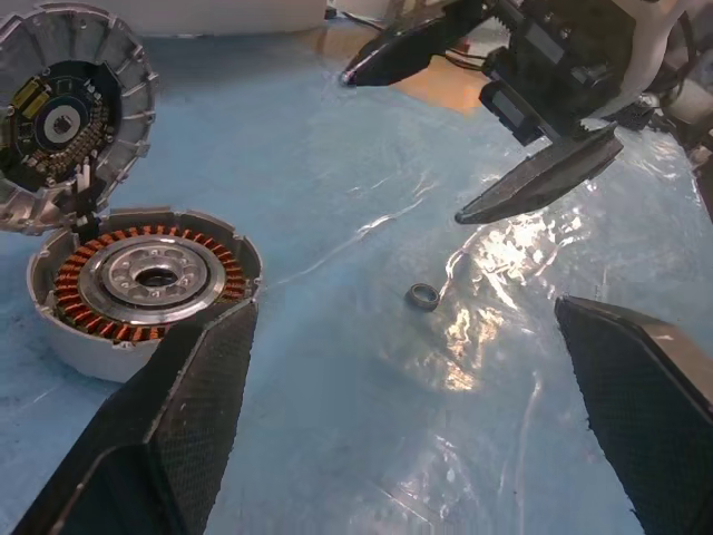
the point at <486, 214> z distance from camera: 16 cm
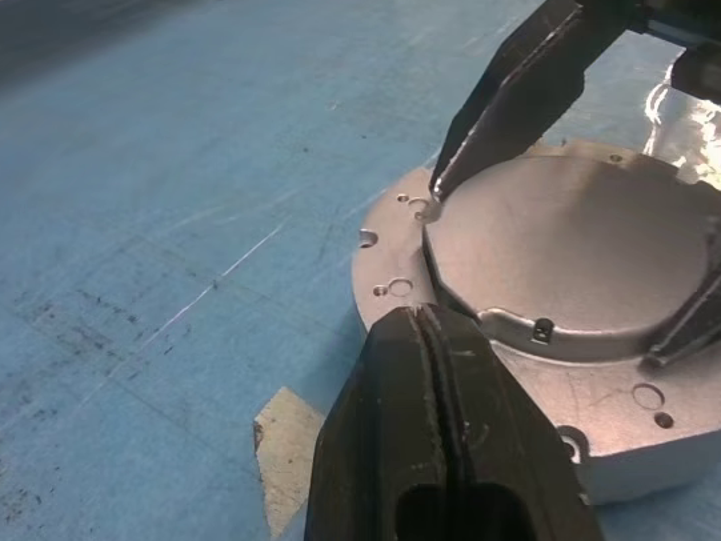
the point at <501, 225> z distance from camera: 12 cm
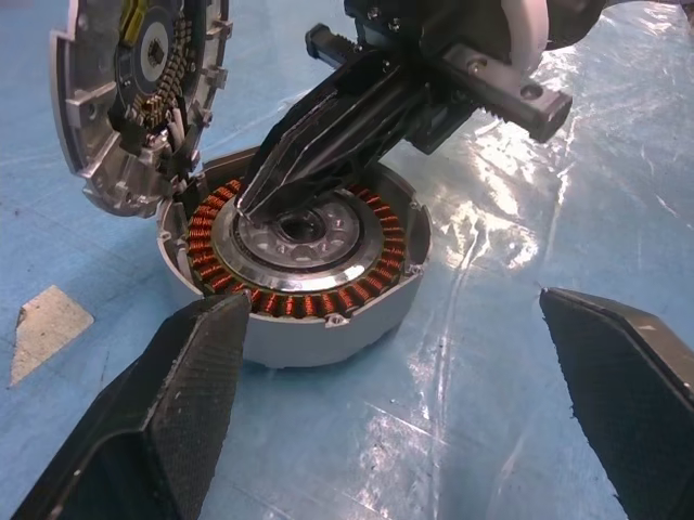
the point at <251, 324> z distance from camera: 12 cm
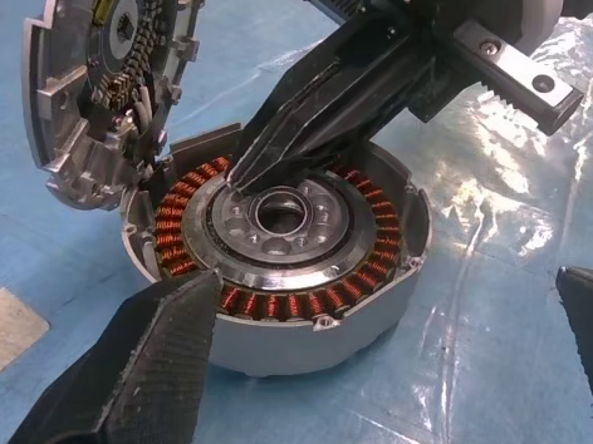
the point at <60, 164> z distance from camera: 11 cm
